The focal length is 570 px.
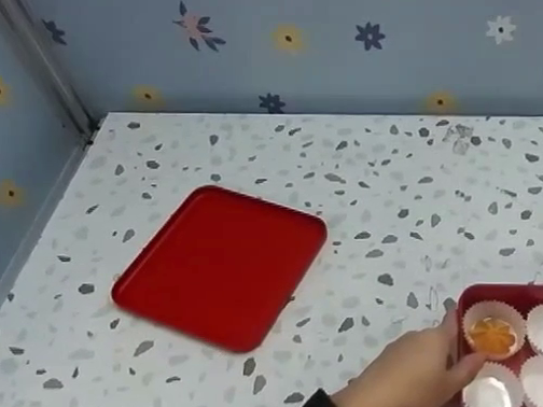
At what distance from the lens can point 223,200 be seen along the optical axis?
0.734 meters

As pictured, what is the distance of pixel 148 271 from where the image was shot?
0.679 meters

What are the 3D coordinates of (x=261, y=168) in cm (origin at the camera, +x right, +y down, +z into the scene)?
(-1.1, -4.5, 76.9)

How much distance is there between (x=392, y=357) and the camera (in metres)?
0.431

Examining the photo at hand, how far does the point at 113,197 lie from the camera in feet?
2.586

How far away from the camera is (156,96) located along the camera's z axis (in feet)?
2.934

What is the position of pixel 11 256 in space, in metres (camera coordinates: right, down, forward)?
(-0.318, 0.072, 0.817)

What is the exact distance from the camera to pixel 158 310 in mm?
648

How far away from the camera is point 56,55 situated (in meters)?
0.874

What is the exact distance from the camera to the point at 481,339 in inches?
20.39

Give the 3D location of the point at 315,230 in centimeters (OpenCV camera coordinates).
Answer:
(5.0, 3.1, 67.9)

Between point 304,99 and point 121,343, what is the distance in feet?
1.343

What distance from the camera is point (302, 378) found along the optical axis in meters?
0.551
